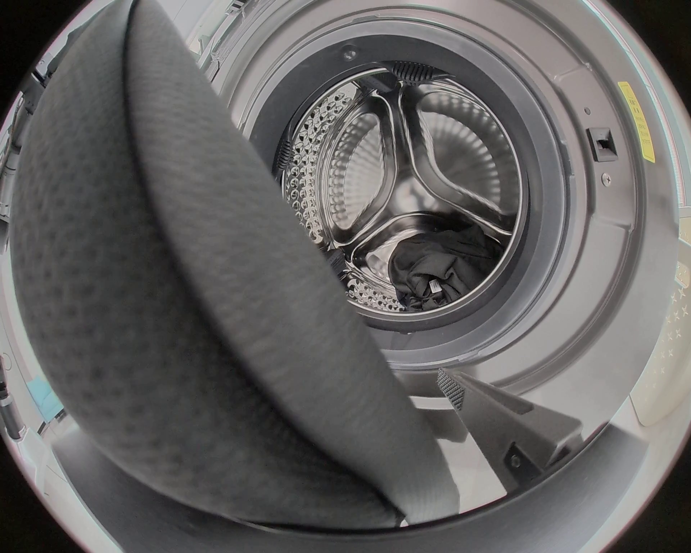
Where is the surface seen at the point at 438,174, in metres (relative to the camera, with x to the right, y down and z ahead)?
(0.180, -0.198, 0.313)

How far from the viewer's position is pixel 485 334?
0.12 metres

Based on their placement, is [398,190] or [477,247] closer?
[477,247]

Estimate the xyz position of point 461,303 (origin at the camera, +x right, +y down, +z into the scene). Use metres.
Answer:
(0.128, 0.030, 0.186)

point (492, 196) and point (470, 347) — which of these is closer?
point (470, 347)

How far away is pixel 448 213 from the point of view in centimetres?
34.2

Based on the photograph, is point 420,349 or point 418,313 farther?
point 418,313

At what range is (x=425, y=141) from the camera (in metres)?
0.30

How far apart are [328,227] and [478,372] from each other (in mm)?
463

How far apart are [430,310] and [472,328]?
0.08m

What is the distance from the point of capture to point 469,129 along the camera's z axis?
267mm

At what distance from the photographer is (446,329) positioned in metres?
0.17

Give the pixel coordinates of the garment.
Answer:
(180,287)

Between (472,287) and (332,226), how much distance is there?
1.270ft

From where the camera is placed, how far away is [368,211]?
429 millimetres

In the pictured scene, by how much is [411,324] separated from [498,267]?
0.12 meters

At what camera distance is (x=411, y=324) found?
0.21 meters

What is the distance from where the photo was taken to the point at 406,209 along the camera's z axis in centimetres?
37.9
